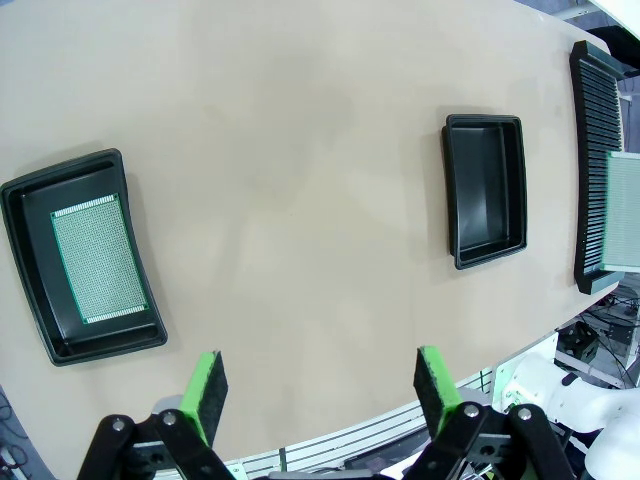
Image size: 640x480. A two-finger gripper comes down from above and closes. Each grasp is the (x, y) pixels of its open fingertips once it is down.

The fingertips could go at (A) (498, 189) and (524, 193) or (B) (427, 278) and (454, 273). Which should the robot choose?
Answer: A

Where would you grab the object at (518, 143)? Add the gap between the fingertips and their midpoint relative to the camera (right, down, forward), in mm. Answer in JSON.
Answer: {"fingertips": [[457, 110], [463, 132]], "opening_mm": 29, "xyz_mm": [178, -156, 420]}

